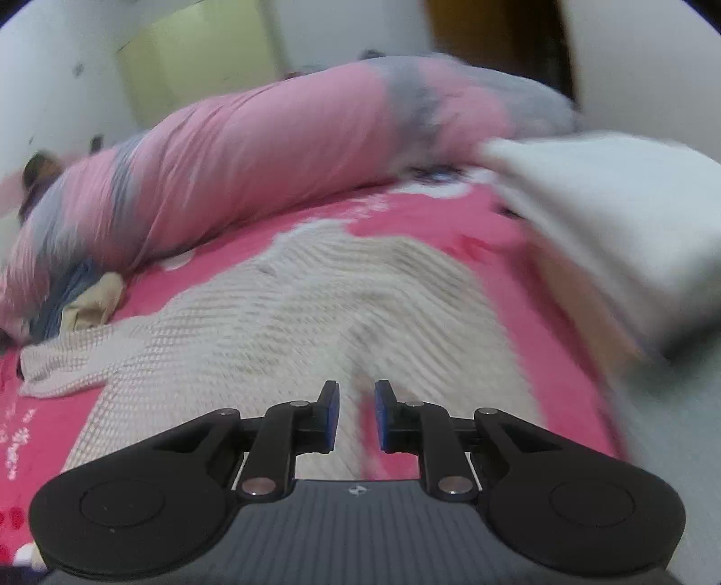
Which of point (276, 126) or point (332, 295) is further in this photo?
point (276, 126)

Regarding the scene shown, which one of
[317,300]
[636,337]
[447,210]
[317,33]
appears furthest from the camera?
[317,33]

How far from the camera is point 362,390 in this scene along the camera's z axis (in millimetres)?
292

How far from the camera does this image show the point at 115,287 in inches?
24.24

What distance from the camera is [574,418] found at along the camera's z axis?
227 millimetres

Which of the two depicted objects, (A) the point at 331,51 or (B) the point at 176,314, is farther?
(A) the point at 331,51

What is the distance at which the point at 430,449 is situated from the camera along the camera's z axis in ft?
0.245

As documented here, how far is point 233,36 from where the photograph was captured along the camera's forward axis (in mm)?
1451

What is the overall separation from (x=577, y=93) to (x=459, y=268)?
5.956 ft

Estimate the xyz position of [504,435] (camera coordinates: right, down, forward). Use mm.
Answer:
(37, 33, 77)

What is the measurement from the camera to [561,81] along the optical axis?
4.579 ft

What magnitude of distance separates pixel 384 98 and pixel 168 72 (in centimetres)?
190.8

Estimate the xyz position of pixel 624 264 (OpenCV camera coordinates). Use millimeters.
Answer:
(155, -25, 152)

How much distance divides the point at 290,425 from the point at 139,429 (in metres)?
0.350

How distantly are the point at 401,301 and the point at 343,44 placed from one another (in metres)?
2.229

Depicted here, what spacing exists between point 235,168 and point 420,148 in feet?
1.306

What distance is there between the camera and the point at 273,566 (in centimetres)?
4.1

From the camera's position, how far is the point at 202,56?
1490 millimetres

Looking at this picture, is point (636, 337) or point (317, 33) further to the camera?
point (317, 33)

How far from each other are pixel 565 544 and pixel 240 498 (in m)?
0.063

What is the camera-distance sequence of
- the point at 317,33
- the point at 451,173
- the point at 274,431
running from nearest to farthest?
the point at 274,431
the point at 451,173
the point at 317,33

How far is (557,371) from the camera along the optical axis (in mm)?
270

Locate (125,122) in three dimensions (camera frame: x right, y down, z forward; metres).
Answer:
(-1.557, -1.228, 1.586)
